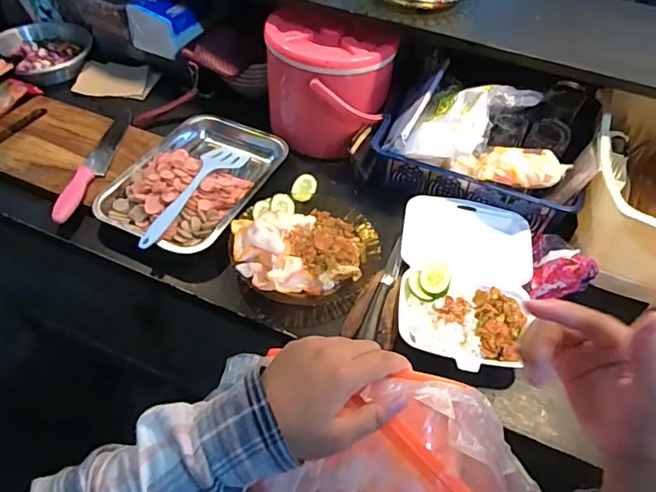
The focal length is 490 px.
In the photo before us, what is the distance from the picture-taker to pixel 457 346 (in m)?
0.636

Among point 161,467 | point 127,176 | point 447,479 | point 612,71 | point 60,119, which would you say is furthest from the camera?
point 60,119

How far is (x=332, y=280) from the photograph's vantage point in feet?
2.285

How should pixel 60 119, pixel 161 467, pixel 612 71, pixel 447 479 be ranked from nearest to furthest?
pixel 161 467
pixel 447 479
pixel 612 71
pixel 60 119

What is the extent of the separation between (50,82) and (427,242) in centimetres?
81.8

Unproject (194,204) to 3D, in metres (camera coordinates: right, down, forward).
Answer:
(-0.209, -0.066, 0.773)

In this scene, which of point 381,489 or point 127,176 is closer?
point 381,489

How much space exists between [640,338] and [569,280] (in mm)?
448

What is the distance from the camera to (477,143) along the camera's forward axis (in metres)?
0.709

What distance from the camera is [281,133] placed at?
3.017 ft

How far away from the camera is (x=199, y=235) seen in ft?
2.467

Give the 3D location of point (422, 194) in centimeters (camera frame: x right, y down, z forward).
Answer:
(15.0, -8.3, 78.6)

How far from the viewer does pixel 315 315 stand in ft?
2.260

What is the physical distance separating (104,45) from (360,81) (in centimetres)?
63.0

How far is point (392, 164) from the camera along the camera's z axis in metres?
0.803

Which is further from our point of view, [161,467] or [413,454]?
[413,454]

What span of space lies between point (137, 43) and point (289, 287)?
61.2cm

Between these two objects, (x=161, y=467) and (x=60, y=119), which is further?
(x=60, y=119)

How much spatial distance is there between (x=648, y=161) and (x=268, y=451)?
0.809 m

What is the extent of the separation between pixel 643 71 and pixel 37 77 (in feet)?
3.471

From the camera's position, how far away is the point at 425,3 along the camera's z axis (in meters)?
0.754

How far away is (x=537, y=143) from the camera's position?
792mm

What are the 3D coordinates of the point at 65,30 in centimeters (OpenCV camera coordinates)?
(-56.1, -45.9, 105.5)
